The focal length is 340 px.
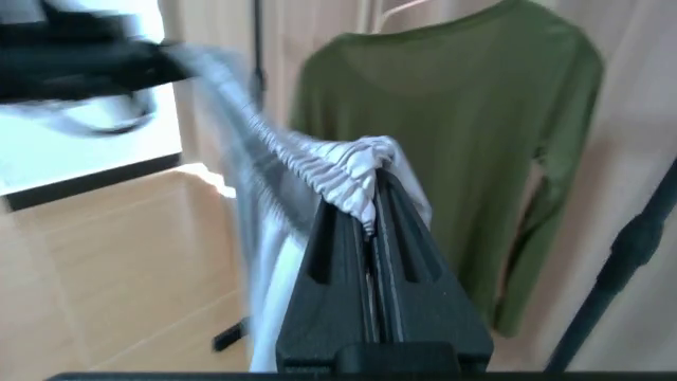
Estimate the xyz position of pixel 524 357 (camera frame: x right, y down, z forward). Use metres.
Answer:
(0.454, 0.404, 0.827)

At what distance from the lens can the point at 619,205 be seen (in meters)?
0.578

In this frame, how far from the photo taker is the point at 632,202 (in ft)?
1.848

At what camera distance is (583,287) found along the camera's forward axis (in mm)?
674

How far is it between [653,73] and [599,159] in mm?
144

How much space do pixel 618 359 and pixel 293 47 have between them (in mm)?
987

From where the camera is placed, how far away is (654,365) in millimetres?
632

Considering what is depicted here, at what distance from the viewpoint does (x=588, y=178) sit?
0.592 meters

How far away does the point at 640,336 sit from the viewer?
0.630m

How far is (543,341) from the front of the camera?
30.55 inches

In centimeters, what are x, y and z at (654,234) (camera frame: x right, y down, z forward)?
(31.8, 4.4, 34.1)

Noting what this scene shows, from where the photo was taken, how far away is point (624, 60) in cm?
49.8

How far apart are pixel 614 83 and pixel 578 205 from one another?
0.719 feet

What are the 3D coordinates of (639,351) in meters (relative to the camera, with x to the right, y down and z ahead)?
(0.570, 0.304, 0.642)

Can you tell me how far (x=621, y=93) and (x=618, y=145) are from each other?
0.083m

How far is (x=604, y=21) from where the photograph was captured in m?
0.495
